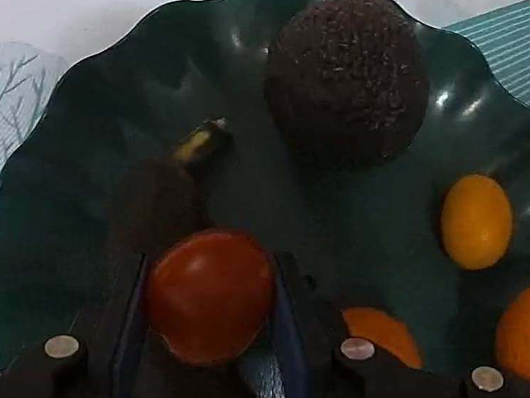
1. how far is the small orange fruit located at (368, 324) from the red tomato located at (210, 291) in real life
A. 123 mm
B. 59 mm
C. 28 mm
B
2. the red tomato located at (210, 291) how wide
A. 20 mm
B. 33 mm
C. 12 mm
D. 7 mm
B
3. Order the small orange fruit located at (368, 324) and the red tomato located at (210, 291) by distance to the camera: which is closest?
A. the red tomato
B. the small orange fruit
A
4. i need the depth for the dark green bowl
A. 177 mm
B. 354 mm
A
